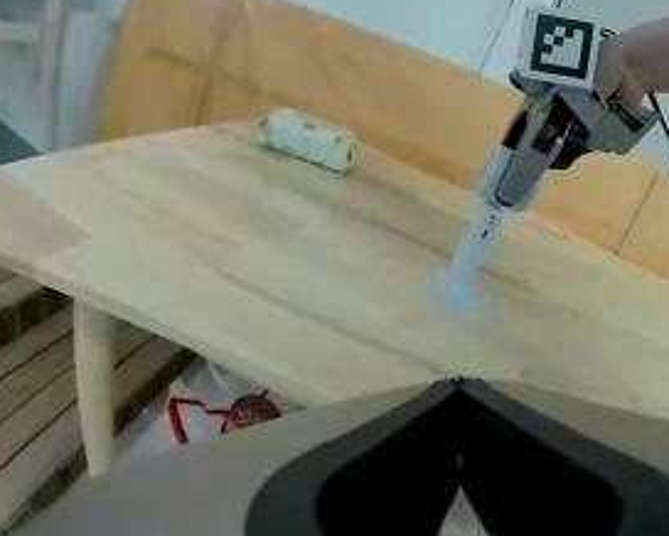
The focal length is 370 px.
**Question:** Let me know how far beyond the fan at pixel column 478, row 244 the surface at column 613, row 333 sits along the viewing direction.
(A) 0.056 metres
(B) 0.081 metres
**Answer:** A

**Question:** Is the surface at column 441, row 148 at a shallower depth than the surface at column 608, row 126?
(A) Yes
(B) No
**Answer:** B

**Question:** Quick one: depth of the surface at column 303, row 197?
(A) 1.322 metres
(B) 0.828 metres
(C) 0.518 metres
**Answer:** C

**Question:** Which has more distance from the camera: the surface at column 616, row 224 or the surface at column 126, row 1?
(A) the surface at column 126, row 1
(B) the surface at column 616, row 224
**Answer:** A

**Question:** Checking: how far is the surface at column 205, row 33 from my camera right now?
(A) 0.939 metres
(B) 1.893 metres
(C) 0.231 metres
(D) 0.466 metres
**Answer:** A

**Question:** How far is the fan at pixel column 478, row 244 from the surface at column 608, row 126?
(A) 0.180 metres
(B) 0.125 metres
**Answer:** A

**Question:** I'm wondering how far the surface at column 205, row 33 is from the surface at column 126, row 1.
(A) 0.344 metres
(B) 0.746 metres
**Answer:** A

